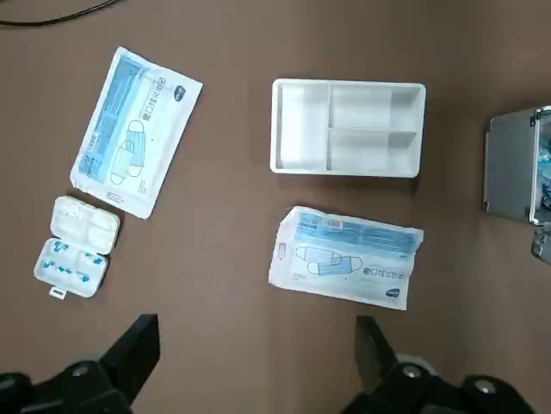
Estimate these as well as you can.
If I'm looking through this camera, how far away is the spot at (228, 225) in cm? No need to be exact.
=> 57 centimeters.
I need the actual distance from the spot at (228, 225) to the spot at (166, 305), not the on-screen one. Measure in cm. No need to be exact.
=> 18 centimeters.
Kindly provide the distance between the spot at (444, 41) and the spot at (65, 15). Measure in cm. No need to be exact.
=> 61 centimeters.
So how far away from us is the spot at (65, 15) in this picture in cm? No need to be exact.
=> 53 centimeters.
